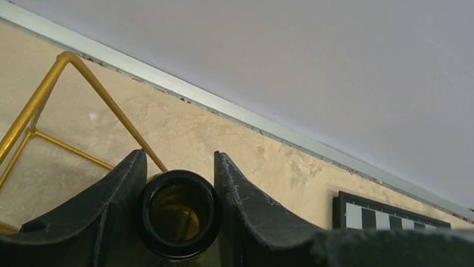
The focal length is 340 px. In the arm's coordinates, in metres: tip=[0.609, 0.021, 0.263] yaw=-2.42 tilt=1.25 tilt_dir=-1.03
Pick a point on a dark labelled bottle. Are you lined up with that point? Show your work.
Dark labelled bottle: pixel (177, 201)
Where the gripper would land if it went straight down: (71, 197)
Gap right in the picture ≈ -0.007 m (as if seen from straight overhead; perspective puts the point's pixel right of the landing spot)
Gap up in the picture ≈ -0.020 m
Picture right, in the arm's axes = (cos(yaw), sin(yaw)) = (cos(-2.42), sin(-2.42)) = (-0.751, -0.661)
Picture up, in the arm's axes = (-sin(yaw), cos(yaw)) = (0.661, -0.751)
Move = gap right * picture right + gap up * picture up = -0.007 * (-0.751, -0.661) + (-0.020) * (0.661, -0.751) = (-0.008, 0.020) m
Goal = tip + move = (0.609, 0.021) + (-0.008, 0.020) = (0.601, 0.041) m
Length of the move = sqrt((-0.008)^2 + 0.020^2) = 0.022 m
Lined up (within 0.02 m)? 0.022 >= 0.02, so no
